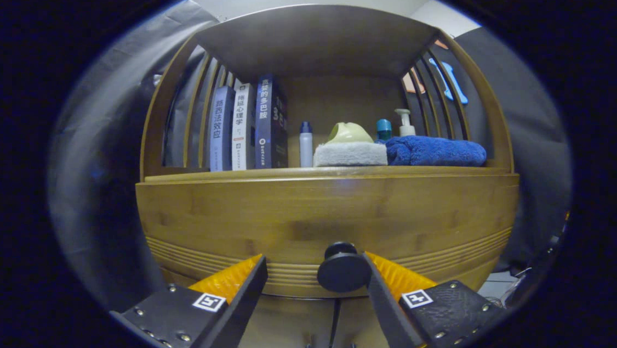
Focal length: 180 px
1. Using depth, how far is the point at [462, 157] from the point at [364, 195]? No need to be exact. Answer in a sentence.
As the crow flies, the point at [462, 157] to the point at [364, 195] is 193 mm.
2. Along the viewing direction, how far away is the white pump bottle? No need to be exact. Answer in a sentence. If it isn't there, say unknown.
The depth of the white pump bottle is 412 mm.
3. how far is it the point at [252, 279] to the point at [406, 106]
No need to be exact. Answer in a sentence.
Going straight from the point at [252, 279] to the point at [406, 106] covers 608 mm.
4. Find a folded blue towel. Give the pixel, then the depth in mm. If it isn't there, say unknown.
[434, 150], 195 mm
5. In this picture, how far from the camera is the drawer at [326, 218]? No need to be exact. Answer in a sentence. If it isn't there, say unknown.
The depth of the drawer at [326, 218] is 142 mm.
